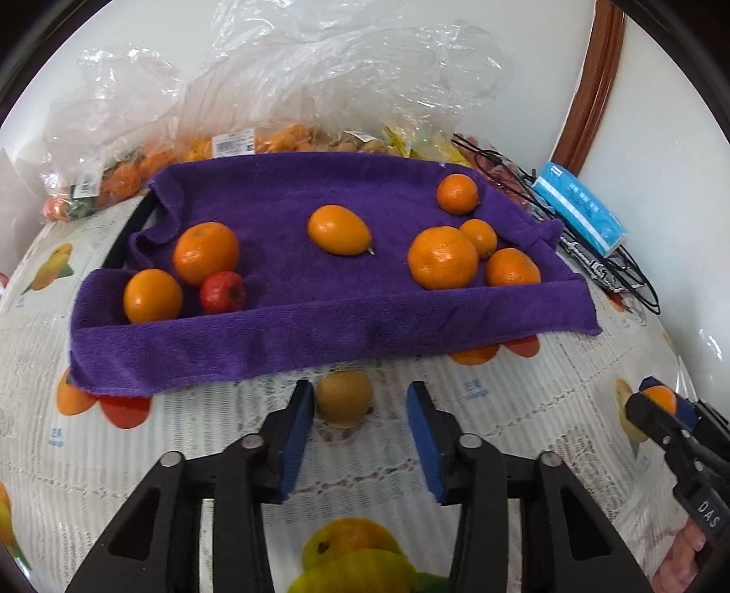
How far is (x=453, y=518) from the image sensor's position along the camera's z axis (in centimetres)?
9.5

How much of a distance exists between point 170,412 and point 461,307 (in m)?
0.15

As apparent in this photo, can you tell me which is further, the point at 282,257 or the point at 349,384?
the point at 282,257

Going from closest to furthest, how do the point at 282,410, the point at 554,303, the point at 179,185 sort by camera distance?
the point at 282,410, the point at 554,303, the point at 179,185

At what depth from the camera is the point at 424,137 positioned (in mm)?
253

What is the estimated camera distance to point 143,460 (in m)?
0.09

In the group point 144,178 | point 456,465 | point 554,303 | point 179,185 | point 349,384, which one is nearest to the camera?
point 456,465

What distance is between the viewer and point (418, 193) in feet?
0.92

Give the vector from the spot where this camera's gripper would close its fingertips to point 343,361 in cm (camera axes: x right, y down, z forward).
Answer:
(-0.8, -1.3, 0.1)

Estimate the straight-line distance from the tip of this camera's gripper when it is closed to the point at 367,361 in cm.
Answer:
1.8

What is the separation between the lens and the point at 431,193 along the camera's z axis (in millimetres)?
284

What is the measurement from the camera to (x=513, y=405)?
0.14m

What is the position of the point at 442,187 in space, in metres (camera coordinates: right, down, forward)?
(0.082, -0.128, 0.250)

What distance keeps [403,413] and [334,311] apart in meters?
0.06

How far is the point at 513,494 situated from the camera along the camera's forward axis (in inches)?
2.42

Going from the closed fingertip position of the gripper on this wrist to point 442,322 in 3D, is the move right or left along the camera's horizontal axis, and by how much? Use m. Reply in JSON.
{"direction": "right", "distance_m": 0.041}

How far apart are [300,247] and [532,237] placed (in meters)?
0.19

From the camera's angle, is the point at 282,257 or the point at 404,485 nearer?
the point at 404,485

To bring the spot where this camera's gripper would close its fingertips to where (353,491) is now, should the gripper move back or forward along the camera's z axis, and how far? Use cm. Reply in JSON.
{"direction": "back", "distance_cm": 3.0}

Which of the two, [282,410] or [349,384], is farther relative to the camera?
[349,384]

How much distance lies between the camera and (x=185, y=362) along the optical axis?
10.2 cm

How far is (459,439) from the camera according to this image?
3.02 inches

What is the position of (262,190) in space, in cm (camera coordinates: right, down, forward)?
(-9.3, -11.9, 23.6)

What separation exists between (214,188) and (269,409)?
0.706 feet

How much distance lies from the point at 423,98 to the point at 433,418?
27.2cm

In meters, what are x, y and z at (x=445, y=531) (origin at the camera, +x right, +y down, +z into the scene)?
(0.037, 0.093, 0.091)

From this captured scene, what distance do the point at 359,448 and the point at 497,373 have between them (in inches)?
3.68
